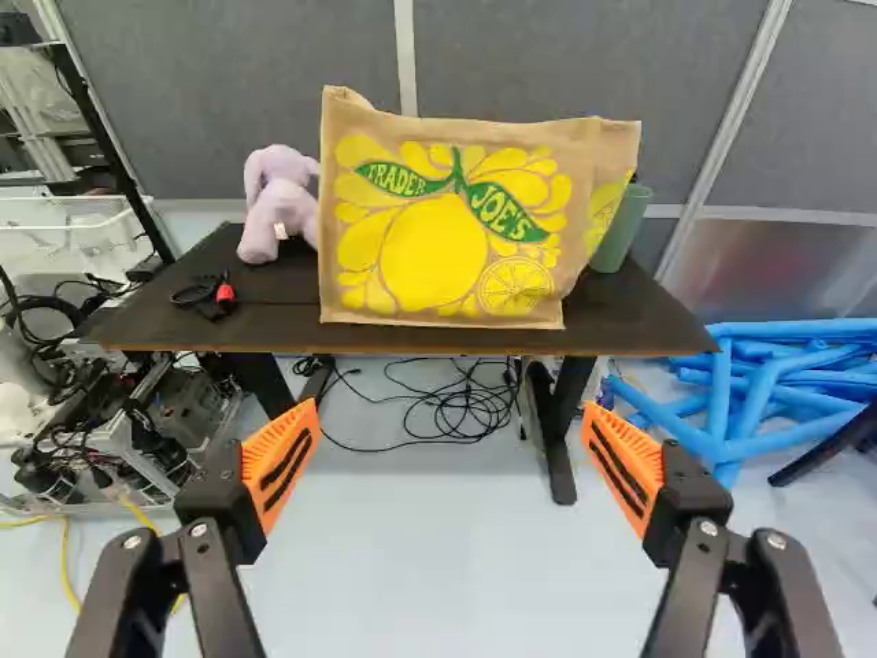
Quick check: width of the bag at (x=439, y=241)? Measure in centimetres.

roughly 32 cm

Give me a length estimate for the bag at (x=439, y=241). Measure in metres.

roughly 0.45 m

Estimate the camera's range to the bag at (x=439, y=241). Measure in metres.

roughly 0.53 m

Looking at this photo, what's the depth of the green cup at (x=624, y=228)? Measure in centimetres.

roughly 66 cm

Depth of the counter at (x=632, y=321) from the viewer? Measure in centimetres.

roughly 61 cm

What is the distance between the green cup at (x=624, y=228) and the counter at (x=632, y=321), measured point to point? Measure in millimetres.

roughly 200 mm

